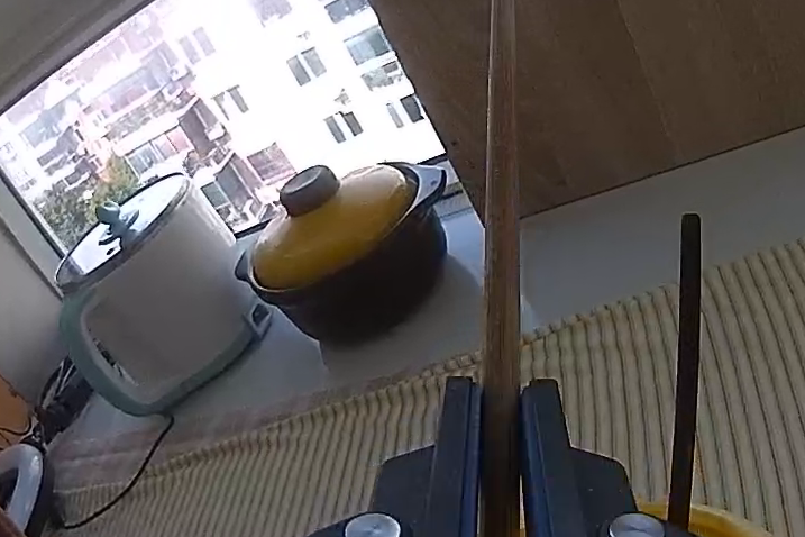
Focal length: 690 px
How long is the yellow lid at <335, 220> at its longest point, in centimetres? Answer in JSON. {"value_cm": 14.5}
